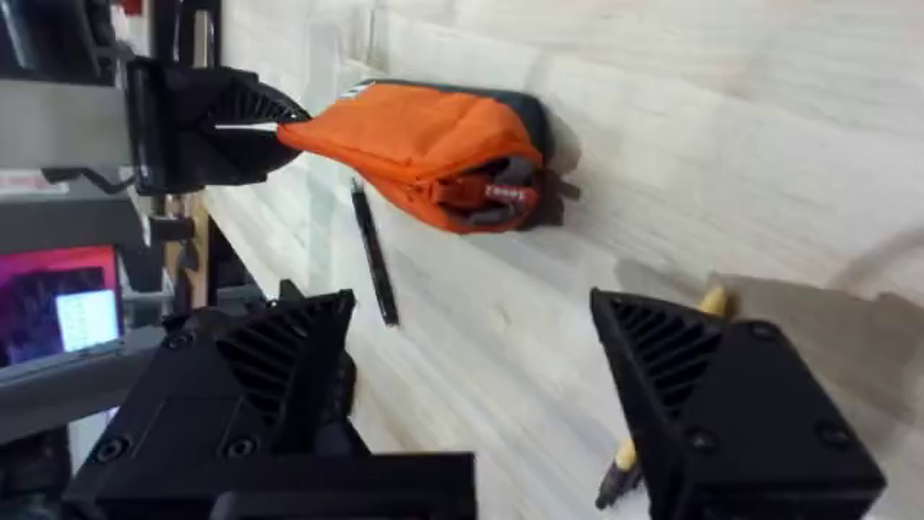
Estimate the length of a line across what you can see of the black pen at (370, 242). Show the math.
Real size ≈ 14.3 cm
Edges: (353, 179), (393, 326)
Apparent size = √((393 - 353)² + (326 - 179)²) = 152 px
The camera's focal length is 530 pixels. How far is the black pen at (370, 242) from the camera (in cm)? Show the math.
Depth = focal length · real size / apparent size = 530 · 14.3 / 152 = 49.9 cm
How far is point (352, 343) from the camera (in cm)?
54.3
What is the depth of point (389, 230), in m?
0.467
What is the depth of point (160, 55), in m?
2.059
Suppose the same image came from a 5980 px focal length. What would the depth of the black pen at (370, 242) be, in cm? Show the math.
Depth = focal length · real size / apparent size = 5980 · 14.3 / 152 = 562.6 cm
